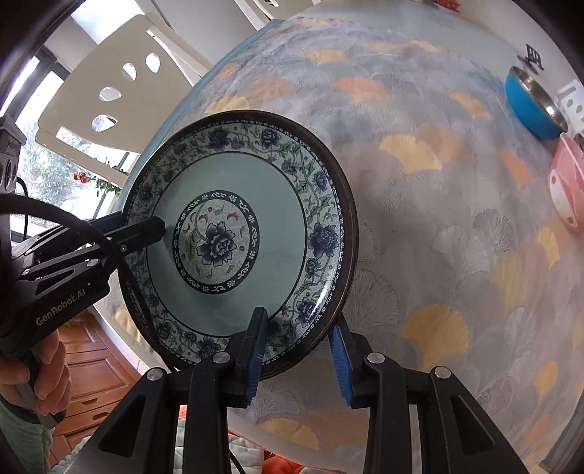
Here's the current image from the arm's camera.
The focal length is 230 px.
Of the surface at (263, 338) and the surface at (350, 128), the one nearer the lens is the surface at (263, 338).
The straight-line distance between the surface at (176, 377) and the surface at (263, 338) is four centimetres.
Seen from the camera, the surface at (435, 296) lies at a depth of fourteen centimetres.
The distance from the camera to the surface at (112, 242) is ten centimetres.
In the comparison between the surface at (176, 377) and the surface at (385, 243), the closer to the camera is the surface at (176, 377).
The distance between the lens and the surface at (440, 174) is fifteen centimetres.
